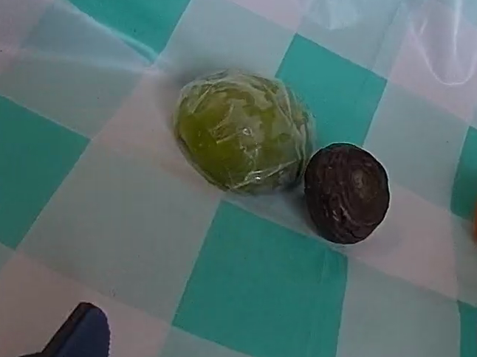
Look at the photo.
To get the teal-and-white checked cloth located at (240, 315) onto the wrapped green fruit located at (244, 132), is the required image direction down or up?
Up.
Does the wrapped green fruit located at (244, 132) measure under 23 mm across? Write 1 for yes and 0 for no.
0
